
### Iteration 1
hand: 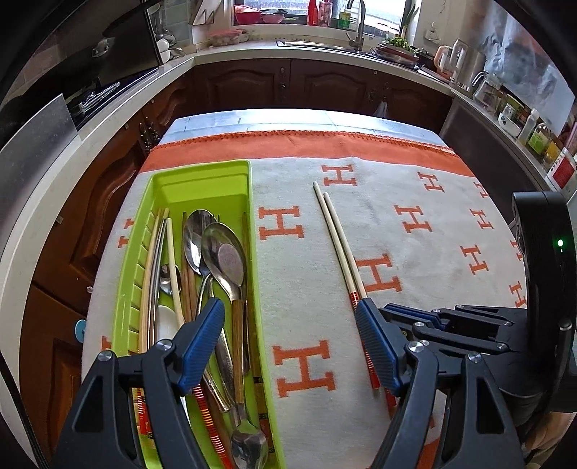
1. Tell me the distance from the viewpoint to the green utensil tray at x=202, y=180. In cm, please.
The distance from the camera to the green utensil tray at x=202, y=180 comes out to 23.2 cm.

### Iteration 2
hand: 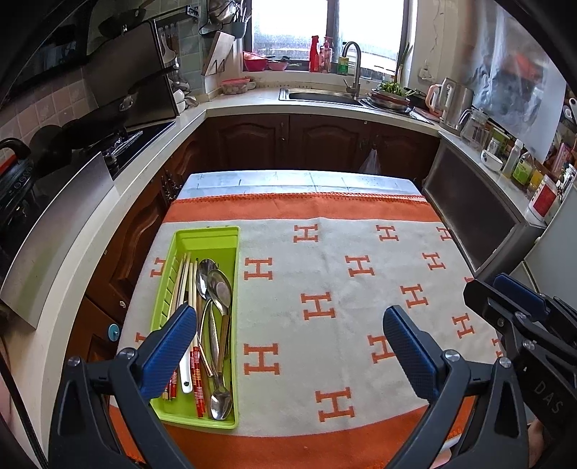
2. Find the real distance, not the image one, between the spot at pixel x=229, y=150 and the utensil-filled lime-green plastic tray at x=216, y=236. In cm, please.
distance from the spot at pixel x=229, y=150 to the utensil-filled lime-green plastic tray at x=216, y=236 is roughly 69.0 cm
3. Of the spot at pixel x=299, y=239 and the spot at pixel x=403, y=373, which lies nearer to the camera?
The nearer to the camera, of the spot at pixel x=299, y=239 and the spot at pixel x=403, y=373, is the spot at pixel x=403, y=373.
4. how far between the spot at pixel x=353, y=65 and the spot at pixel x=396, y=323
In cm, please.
In the real scene, the spot at pixel x=353, y=65 and the spot at pixel x=396, y=323 are separated by 153.4 cm, point to point.
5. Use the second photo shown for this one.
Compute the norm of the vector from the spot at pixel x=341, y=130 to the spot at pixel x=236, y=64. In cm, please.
The 3D distance between the spot at pixel x=341, y=130 and the spot at pixel x=236, y=64 comes to 76.9 cm.
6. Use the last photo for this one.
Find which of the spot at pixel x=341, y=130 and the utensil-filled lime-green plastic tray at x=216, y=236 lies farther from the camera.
Of the pair the spot at pixel x=341, y=130 and the utensil-filled lime-green plastic tray at x=216, y=236, the one farther out is the spot at pixel x=341, y=130.
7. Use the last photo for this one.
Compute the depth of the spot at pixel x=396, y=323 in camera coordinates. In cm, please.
The spot at pixel x=396, y=323 lies at roughly 9.3 cm from the camera.
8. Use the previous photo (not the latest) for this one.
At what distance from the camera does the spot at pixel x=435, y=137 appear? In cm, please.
The distance from the camera to the spot at pixel x=435, y=137 is 43.8 cm.
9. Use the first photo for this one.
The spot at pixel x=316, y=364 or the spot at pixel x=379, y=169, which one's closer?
The spot at pixel x=379, y=169 and the spot at pixel x=316, y=364 differ in depth, and the closer of them is the spot at pixel x=316, y=364.
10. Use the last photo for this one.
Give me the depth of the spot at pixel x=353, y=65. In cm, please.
Seen from the camera, the spot at pixel x=353, y=65 lies at a depth of 101.5 cm.
